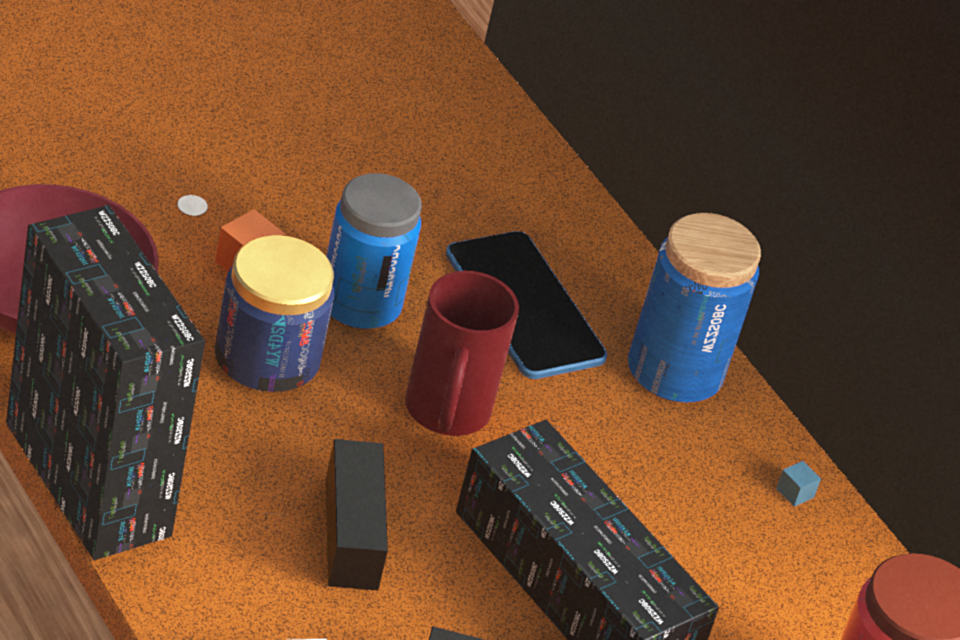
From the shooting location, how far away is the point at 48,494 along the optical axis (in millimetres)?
2192

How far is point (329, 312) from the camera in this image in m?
2.28

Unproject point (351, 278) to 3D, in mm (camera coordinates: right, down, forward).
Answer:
(-98, -32, 2339)

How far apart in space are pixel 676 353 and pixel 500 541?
23.1cm

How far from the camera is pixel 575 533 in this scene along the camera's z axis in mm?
2163

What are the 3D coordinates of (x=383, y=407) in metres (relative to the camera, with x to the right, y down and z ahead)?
(-0.073, 0.067, 2.319)

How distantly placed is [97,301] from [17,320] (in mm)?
127

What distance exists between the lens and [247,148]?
2.51 meters

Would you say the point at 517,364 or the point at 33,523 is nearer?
the point at 517,364

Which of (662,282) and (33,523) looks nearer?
(662,282)

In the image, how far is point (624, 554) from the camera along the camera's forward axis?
2157 millimetres

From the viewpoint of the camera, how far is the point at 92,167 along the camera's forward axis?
2459 millimetres

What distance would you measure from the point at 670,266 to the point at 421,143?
0.33 m

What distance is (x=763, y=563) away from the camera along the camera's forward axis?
7.455 ft

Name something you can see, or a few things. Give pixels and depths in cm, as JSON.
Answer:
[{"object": "jar", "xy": [275, 314], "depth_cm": 225.3}, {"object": "mug", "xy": [461, 352], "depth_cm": 224.0}]

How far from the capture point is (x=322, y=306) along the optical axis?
2271 millimetres

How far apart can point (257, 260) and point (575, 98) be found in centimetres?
65.9

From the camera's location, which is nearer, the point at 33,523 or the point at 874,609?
the point at 874,609
